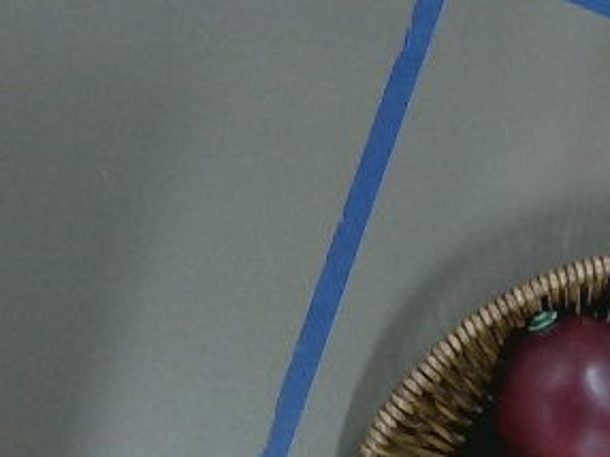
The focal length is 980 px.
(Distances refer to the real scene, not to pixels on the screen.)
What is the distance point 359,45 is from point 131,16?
0.082 metres

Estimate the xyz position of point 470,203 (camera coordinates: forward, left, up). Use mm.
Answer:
(364, -62, 9)

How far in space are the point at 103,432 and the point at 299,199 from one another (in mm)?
108

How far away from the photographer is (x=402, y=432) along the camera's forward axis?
1.090ft

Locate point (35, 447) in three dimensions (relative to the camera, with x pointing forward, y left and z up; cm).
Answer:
(36.1, 9.4, -7.7)

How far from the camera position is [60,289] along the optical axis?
0.358 m

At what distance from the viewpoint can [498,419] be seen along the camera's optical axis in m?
0.338

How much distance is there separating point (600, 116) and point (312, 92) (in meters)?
0.110

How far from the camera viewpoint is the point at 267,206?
1.182 feet

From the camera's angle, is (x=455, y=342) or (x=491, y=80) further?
(x=491, y=80)

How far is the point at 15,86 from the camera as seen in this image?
1.158 feet

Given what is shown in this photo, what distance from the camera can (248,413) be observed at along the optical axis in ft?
1.196

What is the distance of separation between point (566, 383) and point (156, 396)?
14.5cm

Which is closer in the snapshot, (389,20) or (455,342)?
(455,342)

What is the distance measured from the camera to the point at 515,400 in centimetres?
32.6

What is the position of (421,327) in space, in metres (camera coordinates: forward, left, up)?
(0.366, -0.043, -0.037)

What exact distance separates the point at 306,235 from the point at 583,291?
0.101 m

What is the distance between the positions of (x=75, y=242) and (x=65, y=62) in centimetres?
6.3

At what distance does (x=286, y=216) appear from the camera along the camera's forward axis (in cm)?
36.1

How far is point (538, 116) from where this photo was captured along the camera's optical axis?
0.363 metres

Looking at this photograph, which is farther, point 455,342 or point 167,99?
point 167,99
